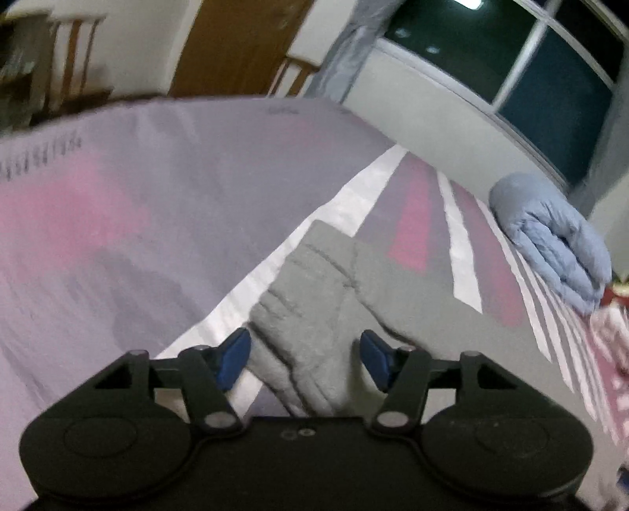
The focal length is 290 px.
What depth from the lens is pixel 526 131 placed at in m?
1.27

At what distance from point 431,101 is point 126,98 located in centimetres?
197.2

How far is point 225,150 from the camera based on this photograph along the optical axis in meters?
0.35

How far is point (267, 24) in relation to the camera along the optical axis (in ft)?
4.36

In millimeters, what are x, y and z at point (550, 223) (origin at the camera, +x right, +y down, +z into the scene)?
(792, -141, 704)

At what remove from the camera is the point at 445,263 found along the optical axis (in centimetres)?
40.0

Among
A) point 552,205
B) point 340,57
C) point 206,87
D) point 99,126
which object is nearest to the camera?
point 99,126

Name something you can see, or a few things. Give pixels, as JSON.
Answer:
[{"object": "chair", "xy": [75, 59]}]

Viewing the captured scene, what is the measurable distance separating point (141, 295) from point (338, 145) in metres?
0.55

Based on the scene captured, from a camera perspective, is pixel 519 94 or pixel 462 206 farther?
pixel 519 94

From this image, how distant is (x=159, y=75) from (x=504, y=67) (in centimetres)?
232.2

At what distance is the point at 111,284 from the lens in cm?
15.3

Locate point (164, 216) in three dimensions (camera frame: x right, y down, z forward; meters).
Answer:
(-0.118, -0.041, 0.216)

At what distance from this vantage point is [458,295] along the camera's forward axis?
1.140 feet

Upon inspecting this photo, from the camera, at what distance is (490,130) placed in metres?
1.34

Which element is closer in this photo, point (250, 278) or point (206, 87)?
point (250, 278)

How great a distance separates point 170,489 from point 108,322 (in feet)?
0.43

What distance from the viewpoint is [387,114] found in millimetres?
1498
